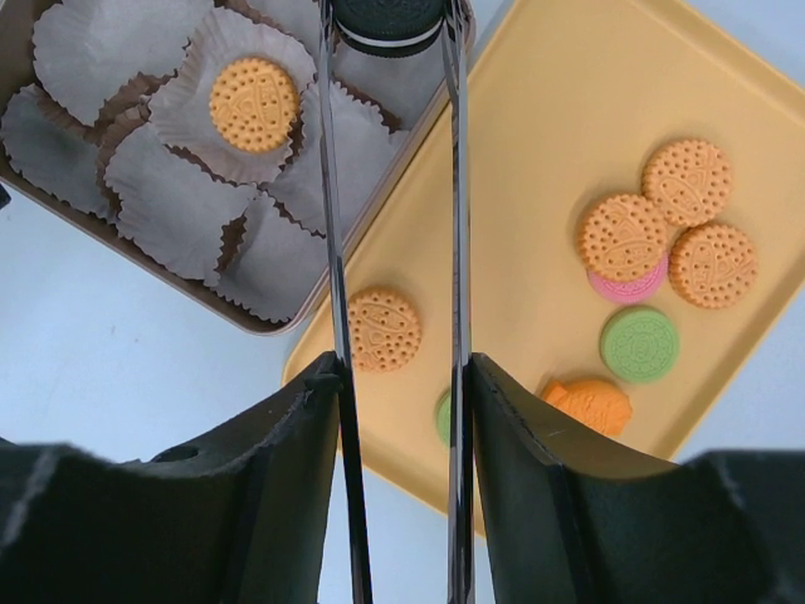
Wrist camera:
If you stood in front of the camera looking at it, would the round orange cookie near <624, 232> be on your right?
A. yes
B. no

B. no

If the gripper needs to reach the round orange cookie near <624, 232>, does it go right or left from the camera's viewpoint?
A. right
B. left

A. right

